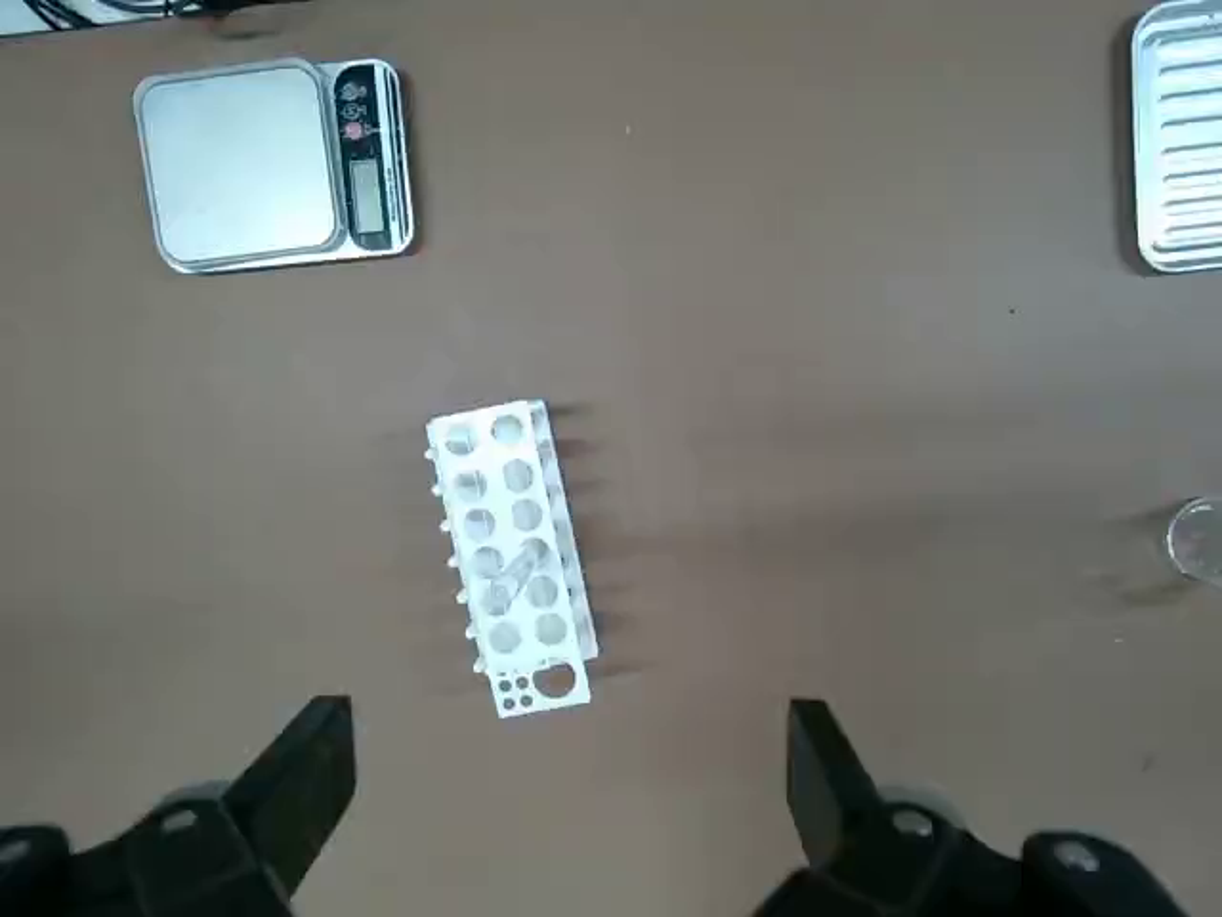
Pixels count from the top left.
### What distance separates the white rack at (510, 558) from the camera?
The white rack at (510, 558) sits 53.0 centimetres from the camera.

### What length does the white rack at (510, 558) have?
The object referred to as the white rack at (510, 558) is roughly 22.5 centimetres long.

